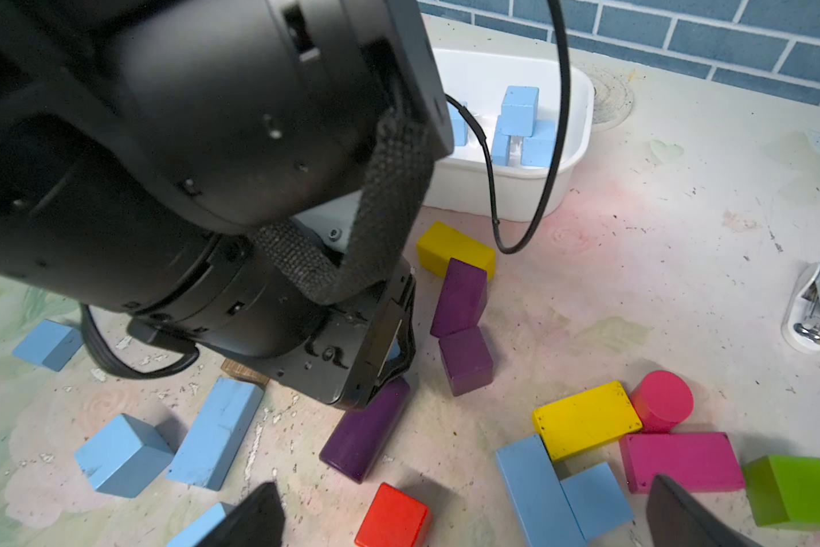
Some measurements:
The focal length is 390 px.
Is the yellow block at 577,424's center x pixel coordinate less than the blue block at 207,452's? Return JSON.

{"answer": "no"}

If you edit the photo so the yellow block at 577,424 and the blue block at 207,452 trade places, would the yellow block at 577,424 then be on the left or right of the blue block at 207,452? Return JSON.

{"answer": "left"}

